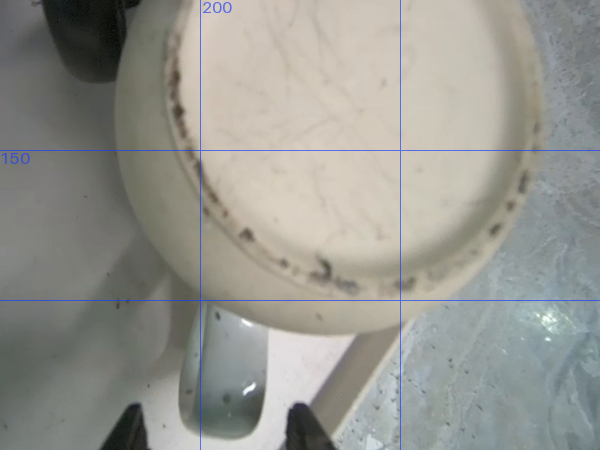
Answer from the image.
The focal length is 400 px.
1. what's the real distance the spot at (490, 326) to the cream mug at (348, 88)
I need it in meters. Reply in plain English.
Just about 0.158 m.
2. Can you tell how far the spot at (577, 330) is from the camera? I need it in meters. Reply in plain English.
Roughly 0.213 m.
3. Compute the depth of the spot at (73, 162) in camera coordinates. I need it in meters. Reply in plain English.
0.133 m or so.
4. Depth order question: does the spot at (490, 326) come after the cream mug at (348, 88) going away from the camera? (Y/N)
Y
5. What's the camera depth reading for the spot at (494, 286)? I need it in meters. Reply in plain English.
Maybe 0.198 m.
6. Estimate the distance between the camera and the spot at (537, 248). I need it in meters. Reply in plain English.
It's 0.207 m away.
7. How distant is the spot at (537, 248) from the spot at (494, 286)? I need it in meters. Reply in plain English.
My estimate is 0.028 m.
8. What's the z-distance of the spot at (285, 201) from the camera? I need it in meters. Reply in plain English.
Looks like 0.065 m.
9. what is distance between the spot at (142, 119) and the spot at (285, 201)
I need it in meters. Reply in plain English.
The distance is about 0.027 m.
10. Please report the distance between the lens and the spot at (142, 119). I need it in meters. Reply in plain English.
Roughly 0.062 m.
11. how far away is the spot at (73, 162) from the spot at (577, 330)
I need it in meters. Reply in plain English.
roughly 0.228 m
